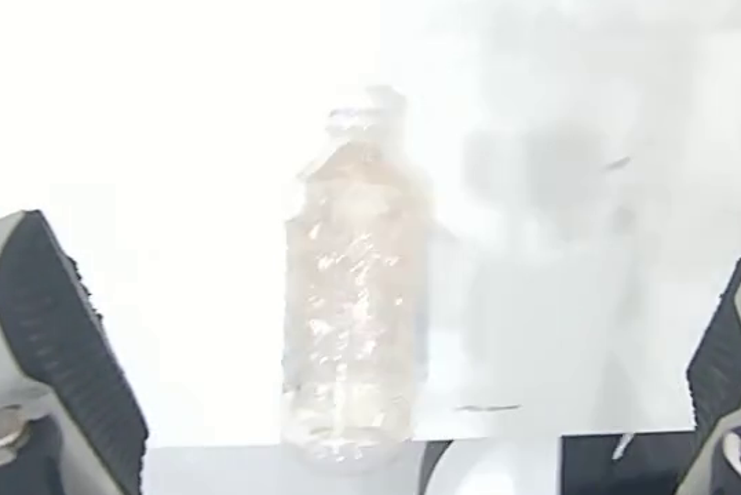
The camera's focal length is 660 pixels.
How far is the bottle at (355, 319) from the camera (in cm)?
31.9
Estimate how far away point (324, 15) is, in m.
0.327
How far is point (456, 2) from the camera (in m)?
0.324
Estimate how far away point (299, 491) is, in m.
1.055
